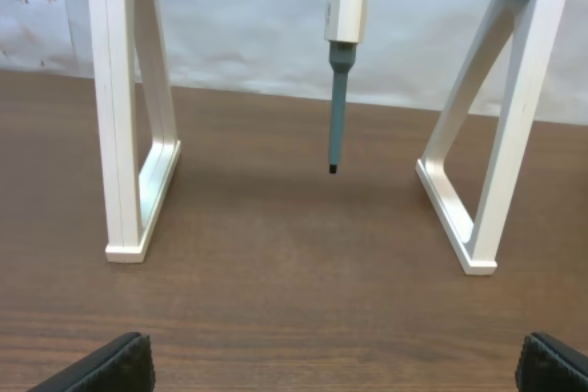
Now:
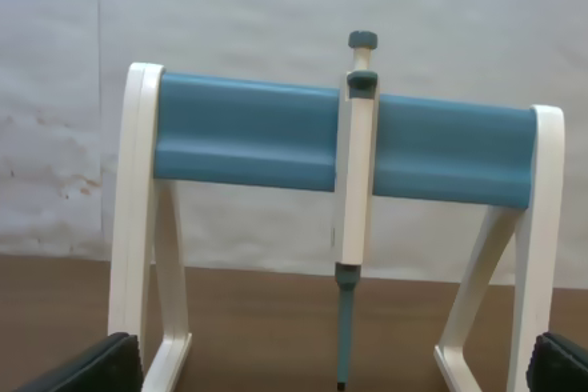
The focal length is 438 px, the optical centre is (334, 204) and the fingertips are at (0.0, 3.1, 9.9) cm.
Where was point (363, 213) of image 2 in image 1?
out of view
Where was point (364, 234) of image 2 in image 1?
[361, 8]
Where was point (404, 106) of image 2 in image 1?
out of view
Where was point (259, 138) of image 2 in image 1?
out of view
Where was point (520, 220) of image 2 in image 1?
[521, 16]
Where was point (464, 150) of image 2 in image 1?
out of view
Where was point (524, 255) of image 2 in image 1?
[519, 55]
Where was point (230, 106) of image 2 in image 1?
out of view
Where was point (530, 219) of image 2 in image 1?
[531, 11]
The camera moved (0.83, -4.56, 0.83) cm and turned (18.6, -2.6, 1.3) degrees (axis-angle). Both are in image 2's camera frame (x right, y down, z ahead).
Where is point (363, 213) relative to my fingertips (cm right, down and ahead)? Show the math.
Match in image 1: out of view, so can't triangulate
Depth ≈ 27.1 cm
Right of the camera = (x - centre x) * depth / focal length = (363 - 334) * 27.1 / 438 = 1.8 cm
Down from the camera = (y - centre y) * depth / focal length = (213 - 204) * 27.1 / 438 = 0.6 cm
Offset = (right, down, depth) - fingertips = (1.8, 0.6, 27.1) - (0.0, 3.1, 9.9) = (1.8, -2.5, 17.2) cm
Would closing now pinch that exact spot? no
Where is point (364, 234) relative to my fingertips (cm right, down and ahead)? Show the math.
Match in image 1: (361, 8)
Lens distortion: small
Without the rotation = (361, 8) rotated by (-18.6, 2.6, -1.3) degrees = (376, 161)
Shift in y = 161 - 234 = -73 px
Pixels from centre = 161 - 204 = -43 px
Depth = (focal length * move down - pixels from centre * move ahead) / shift = (438 * (-4.56) - (-43) * 0.83) / (-73) = (-1997.28 - (-35.69)) / (-73) = -1961.59 / (-73) = 26.9 cm
Right of the camera = (x - centre x) * depth / focal length = (364 - 334) * 26.9 / 438 = 1.8 cm
Down from the camera = (y - centre y) * depth / focal length = (234 - 204) * 26.9 / 438 = 1.8 cm
Offset = (right, down, depth) - fingertips = (1.8, 1.8, 26.9) - (0.0, 3.1, 9.9) = (1.8, -1.3, 17.0) cm
Would closing now pinch that exact spot? no
